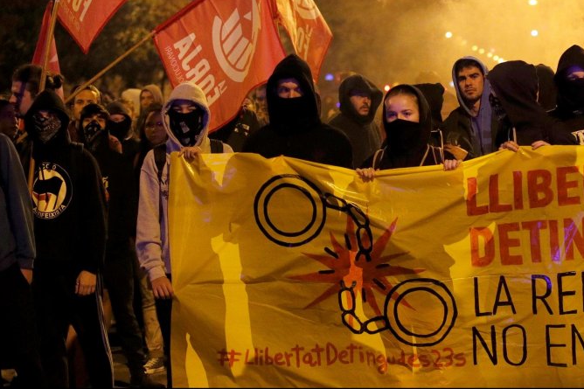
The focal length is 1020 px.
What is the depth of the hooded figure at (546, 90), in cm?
700.4
